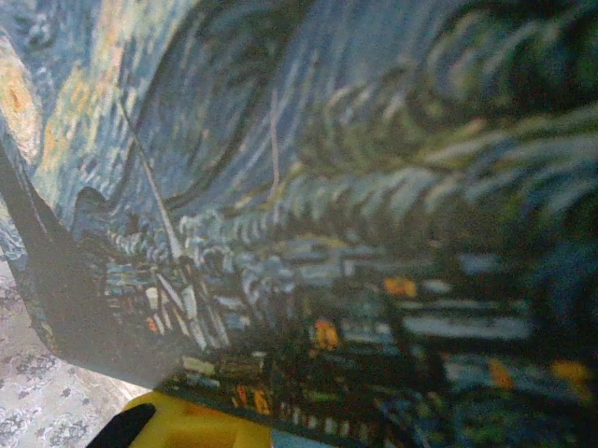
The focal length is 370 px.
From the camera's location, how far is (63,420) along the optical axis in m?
0.55

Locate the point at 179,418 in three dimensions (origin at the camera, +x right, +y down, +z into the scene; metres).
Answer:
(-0.020, 0.032, 0.060)

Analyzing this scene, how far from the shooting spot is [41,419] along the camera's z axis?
532mm

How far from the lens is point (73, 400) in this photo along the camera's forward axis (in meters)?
0.56

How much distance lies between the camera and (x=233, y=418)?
0.193 ft

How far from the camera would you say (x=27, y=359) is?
21.43 inches

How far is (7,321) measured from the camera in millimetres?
545

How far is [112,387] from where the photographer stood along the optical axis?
0.41 meters

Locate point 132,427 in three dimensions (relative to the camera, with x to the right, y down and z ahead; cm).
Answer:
(-2.6, 3.2, 5.7)

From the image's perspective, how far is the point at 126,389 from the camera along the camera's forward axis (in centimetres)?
37.5

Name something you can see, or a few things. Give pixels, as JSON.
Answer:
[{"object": "box", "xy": [308, 205]}]
